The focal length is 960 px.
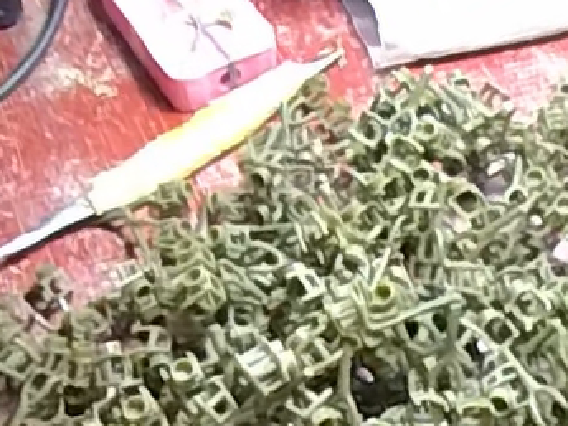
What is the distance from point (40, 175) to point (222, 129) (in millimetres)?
67

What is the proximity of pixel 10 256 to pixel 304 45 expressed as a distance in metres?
0.144

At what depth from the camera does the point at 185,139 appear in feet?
1.143

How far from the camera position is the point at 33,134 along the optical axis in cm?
36.1

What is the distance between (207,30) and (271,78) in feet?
0.102

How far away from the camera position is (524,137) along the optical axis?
329mm

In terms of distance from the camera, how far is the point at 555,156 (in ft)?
1.099

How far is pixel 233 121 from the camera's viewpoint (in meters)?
0.353

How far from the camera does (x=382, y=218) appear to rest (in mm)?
307

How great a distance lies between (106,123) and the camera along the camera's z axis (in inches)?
14.38

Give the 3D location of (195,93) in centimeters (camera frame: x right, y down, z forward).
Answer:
(-3.3, -4.5, 35.9)

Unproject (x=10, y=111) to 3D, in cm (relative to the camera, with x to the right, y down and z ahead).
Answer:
(-10.2, -3.9, 36.5)

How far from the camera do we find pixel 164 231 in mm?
330

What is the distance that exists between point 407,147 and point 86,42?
0.147 meters

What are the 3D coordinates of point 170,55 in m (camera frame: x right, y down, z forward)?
(-0.042, -0.059, 0.360)

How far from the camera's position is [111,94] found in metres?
0.372

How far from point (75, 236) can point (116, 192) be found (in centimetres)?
2.0
